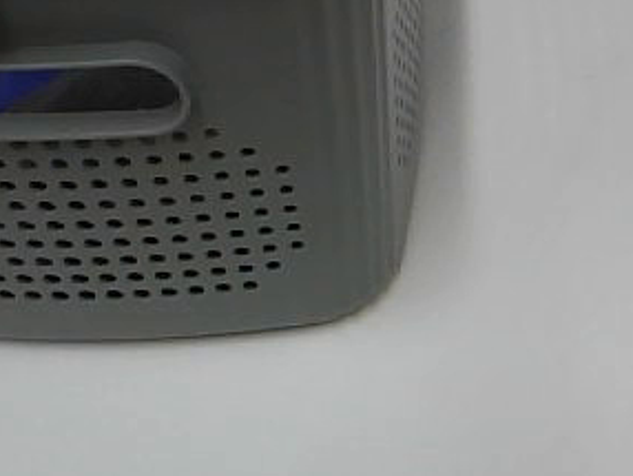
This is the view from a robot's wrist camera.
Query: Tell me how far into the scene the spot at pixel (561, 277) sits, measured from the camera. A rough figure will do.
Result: 46 centimeters
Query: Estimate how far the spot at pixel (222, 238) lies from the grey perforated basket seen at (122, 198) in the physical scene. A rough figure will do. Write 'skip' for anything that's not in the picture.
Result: 4 centimeters
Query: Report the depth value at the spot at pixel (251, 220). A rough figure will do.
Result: 40 centimeters
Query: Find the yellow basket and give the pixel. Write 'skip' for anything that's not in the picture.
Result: skip
